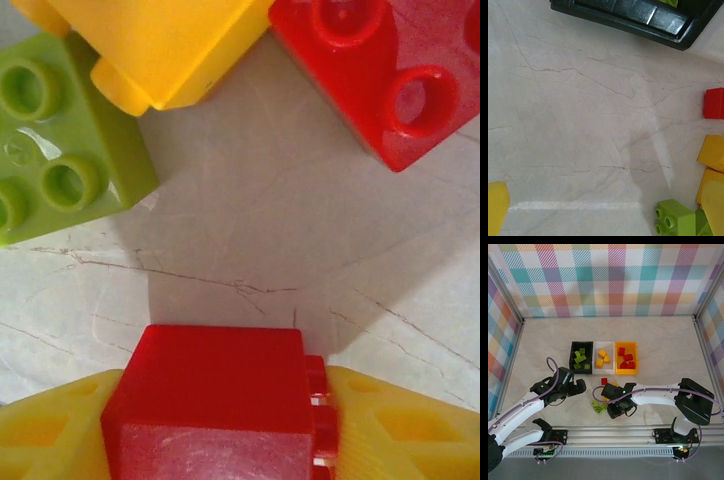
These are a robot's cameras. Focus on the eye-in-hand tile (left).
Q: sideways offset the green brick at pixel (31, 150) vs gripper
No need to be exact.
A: left 3 centimetres
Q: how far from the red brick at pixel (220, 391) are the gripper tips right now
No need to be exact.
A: 2 centimetres
